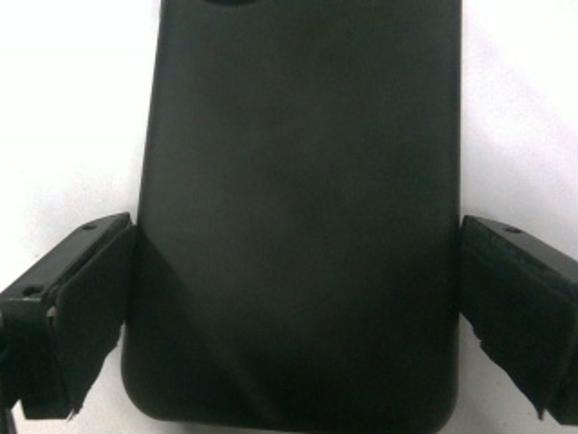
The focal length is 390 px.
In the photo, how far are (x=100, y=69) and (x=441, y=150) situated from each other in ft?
0.287

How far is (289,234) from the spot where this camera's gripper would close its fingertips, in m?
0.032

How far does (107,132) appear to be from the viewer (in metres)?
0.099

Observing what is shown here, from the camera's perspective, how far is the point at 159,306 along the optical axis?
0.080 m

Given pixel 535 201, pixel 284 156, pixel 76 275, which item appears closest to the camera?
pixel 76 275

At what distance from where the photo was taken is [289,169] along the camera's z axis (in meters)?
0.083

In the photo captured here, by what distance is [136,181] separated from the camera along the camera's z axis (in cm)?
9.8

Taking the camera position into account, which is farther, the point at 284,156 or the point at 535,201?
the point at 535,201

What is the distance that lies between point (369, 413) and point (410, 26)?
0.264 ft

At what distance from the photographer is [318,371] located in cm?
7.9

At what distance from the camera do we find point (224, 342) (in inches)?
3.13

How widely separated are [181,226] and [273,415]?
0.043 metres

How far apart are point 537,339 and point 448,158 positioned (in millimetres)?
37

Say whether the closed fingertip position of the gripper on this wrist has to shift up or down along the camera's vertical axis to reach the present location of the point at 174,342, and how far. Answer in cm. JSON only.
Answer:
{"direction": "down", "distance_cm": 2.0}

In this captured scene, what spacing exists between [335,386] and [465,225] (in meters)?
0.042

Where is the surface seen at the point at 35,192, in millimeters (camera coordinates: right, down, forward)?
(-66, -6, 95)

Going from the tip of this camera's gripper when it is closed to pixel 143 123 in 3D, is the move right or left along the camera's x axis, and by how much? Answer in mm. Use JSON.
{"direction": "left", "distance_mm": 36}

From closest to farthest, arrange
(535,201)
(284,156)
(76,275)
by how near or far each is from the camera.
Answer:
(76,275) → (284,156) → (535,201)

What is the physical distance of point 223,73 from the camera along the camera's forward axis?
0.277 ft

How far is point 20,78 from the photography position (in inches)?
3.88

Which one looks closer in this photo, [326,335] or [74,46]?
[326,335]

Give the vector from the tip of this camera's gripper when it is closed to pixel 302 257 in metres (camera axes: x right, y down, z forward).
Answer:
(0.005, 0.002, -0.032)

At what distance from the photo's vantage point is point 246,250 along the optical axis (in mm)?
81

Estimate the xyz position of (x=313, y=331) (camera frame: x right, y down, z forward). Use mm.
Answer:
(5, 23, 80)

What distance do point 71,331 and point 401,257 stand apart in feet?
0.206

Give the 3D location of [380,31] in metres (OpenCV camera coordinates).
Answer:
(0.019, -0.040, 0.086)
